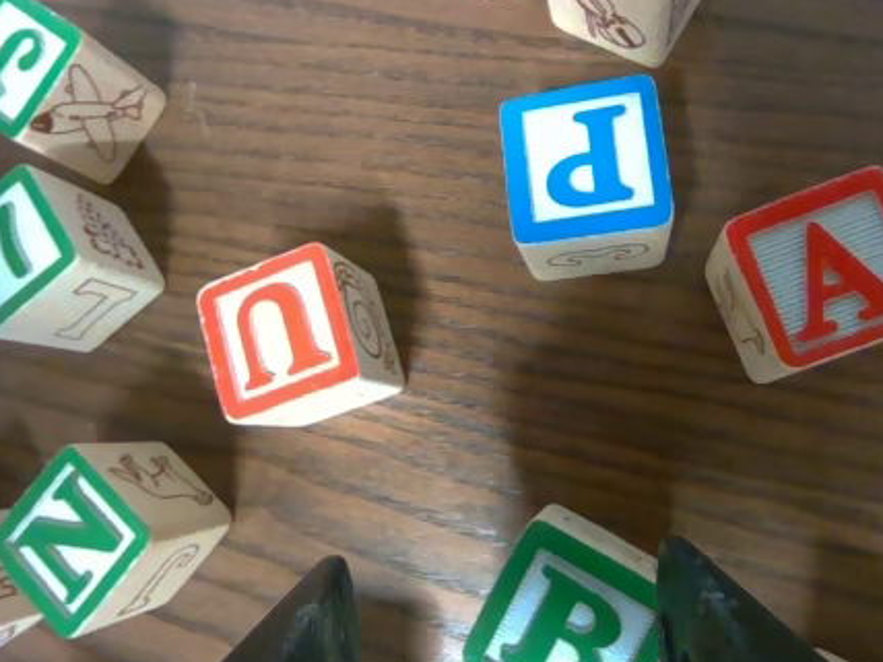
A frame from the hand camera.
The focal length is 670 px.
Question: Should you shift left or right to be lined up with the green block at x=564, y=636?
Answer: Confirmed: right.

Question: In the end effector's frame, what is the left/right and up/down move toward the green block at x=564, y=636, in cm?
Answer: Shift 1.4 cm right and 2.0 cm down.

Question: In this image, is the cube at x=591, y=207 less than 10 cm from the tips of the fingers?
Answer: yes

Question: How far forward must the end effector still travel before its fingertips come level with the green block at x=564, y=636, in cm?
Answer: 1.4 cm more.

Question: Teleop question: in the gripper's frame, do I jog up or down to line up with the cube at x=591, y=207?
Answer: It's up.

